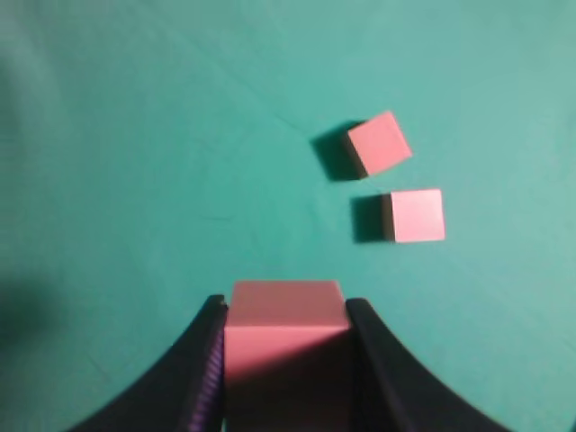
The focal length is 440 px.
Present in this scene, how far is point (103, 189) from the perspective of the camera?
29.3cm

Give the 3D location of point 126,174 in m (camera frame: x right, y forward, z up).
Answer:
(-0.108, 0.294, 0.017)

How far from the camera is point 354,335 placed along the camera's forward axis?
0.102 metres

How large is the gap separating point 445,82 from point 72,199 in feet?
0.853

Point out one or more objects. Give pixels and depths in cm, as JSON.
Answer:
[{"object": "pink cube", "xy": [286, 328], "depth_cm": 9.8}, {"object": "green table", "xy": [136, 180], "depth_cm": 29.4}]

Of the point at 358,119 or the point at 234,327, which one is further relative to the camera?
the point at 358,119

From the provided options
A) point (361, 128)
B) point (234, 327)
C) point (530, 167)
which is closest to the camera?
point (234, 327)

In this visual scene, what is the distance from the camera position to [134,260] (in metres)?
0.292

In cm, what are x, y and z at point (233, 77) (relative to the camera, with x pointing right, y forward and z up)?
(-3.8, 29.9, 8.2)

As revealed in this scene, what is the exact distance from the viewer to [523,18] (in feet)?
1.006

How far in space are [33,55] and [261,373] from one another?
0.290 m

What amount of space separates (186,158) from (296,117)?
79mm

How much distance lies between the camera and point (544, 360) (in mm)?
303

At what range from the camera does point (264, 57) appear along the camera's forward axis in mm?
299

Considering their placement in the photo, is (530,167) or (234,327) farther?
(530,167)

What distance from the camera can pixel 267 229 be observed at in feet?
0.970

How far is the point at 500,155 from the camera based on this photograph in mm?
301

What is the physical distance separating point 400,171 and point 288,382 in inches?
8.67
